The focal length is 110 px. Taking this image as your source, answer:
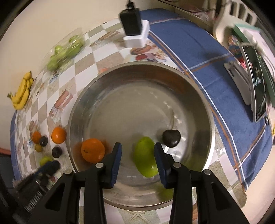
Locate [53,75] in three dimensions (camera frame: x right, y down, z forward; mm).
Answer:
(-295, -152, 263)

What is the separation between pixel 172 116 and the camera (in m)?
0.162

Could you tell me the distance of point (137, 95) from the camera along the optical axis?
0.181 meters

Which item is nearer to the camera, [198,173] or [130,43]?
[198,173]

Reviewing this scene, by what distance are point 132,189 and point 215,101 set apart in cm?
21.1

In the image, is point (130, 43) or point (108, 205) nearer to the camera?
point (108, 205)

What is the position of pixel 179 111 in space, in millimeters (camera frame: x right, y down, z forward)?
(68, -11, 160)

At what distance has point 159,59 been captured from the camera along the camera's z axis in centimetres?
19.3

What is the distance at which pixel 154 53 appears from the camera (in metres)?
0.200

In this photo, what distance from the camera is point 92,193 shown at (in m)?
0.048

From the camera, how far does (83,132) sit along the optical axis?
0.177 meters

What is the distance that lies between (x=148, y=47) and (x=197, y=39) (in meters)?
0.148

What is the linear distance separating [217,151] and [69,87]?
34.9 centimetres

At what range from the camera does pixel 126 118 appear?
0.176 m

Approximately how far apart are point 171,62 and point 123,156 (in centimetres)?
20.1

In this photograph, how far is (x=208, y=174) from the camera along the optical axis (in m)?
0.059

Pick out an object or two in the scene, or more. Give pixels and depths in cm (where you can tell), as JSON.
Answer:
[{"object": "green mango", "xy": [145, 156], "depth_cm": 12.7}, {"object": "stand", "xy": [239, 81]}, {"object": "dark cherry", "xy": [171, 138], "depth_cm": 13.7}, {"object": "orange", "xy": [92, 150], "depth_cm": 14.2}, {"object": "white block", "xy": [135, 42], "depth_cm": 19.9}]

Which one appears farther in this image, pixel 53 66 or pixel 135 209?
pixel 53 66
